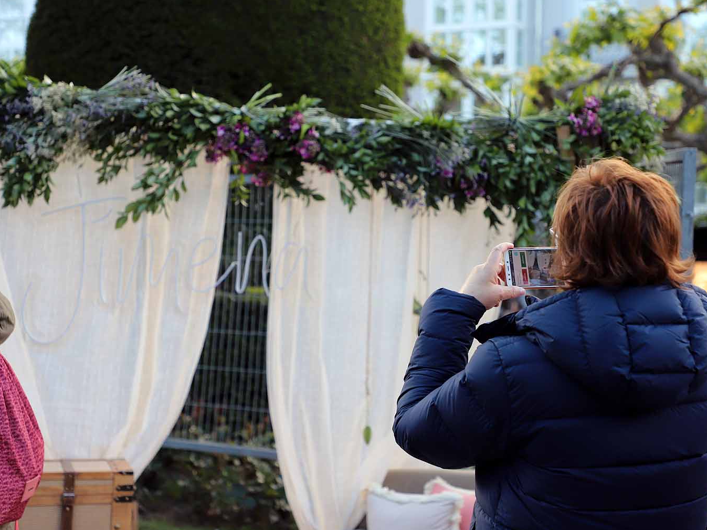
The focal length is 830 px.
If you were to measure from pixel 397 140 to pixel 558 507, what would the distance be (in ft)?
8.68

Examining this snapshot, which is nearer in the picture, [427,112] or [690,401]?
[690,401]

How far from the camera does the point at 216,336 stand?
4592 millimetres

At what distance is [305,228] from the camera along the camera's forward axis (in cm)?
418

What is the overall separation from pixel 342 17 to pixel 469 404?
147 inches

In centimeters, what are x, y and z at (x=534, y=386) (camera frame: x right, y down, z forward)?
(33, 22, 152)

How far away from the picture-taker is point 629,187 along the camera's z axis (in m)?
1.60

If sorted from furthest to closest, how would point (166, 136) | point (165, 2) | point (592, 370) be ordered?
point (165, 2), point (166, 136), point (592, 370)

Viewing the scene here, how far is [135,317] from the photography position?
416cm

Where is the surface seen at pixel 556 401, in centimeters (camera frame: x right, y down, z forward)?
(37, 25, 152)

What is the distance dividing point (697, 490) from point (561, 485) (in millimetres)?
297

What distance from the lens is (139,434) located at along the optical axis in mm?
4194

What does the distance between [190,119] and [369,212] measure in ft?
3.23

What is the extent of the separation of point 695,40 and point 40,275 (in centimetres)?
1672

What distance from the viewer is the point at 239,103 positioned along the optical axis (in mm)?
4639

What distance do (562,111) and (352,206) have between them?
112cm

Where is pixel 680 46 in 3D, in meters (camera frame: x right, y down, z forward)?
(5.37, -3.59, 13.49)

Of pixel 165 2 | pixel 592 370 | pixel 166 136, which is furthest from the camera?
pixel 165 2

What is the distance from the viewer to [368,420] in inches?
166

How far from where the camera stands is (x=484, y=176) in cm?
397

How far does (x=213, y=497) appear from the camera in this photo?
206 inches

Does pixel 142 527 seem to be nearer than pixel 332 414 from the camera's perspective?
No

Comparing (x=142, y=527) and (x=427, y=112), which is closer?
(x=427, y=112)
